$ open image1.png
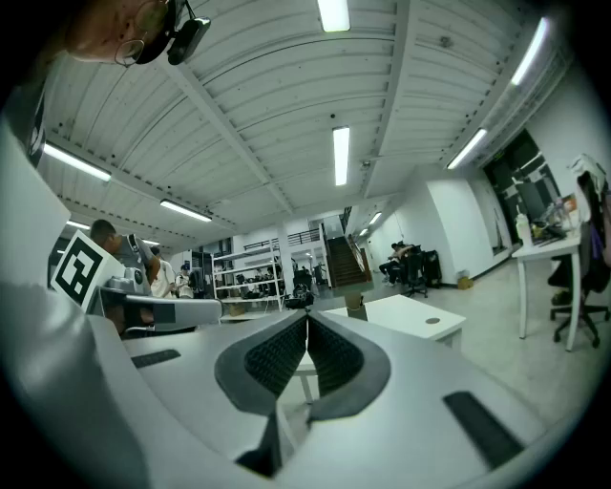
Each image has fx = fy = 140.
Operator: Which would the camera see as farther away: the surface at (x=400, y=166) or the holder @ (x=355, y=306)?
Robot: The surface at (x=400, y=166)
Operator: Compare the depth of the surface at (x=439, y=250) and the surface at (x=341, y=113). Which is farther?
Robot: The surface at (x=439, y=250)
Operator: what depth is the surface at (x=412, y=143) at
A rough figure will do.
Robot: ~7 feet
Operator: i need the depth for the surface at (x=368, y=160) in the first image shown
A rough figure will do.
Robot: ~7 feet
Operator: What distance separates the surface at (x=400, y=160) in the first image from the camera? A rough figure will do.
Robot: ~8 feet
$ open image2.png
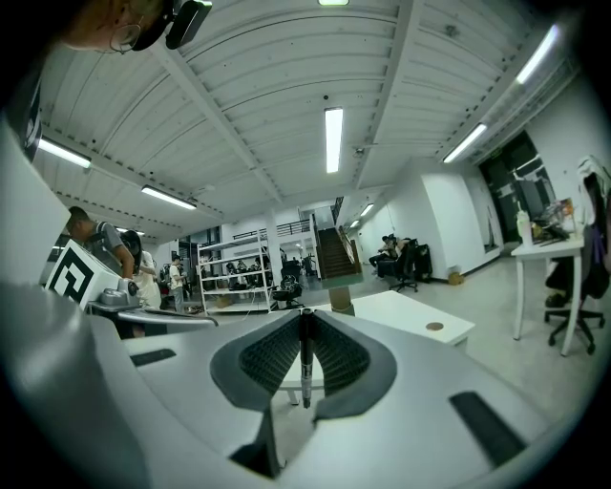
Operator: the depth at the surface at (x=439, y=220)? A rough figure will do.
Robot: ~8 feet
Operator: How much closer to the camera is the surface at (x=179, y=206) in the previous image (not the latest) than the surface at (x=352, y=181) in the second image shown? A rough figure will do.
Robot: 4 feet
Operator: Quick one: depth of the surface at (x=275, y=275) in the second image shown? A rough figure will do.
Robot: ~11 feet
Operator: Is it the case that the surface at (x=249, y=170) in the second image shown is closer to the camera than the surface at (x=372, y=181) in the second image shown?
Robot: Yes
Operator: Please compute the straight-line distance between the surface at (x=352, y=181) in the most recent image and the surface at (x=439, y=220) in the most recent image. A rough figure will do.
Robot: ~7 feet
